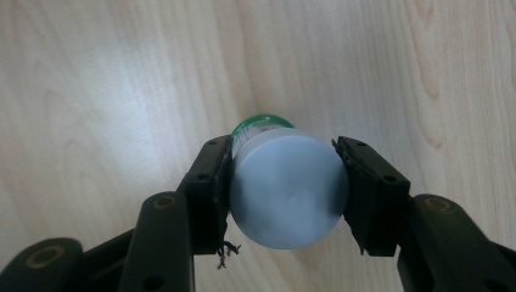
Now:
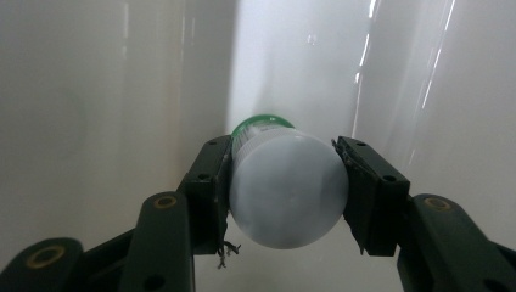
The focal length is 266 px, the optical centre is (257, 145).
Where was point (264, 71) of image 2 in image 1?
out of view
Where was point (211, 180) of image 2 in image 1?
on the gripper
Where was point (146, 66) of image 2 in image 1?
out of view
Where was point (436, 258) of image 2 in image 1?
on the gripper
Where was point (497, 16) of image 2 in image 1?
out of view
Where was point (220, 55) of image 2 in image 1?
out of view
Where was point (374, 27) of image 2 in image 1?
out of view
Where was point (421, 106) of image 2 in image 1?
out of view
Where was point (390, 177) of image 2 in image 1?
on the gripper
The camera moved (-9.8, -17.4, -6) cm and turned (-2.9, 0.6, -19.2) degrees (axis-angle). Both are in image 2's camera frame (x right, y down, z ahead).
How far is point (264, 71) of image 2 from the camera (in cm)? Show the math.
Same point in image 1: out of view, so can't triangulate
Estimated depth ~ 15.9 cm
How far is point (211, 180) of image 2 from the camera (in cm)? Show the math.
Same point in image 1: it moves with the camera, so can't triangulate
Estimated depth ~ 7.4 cm
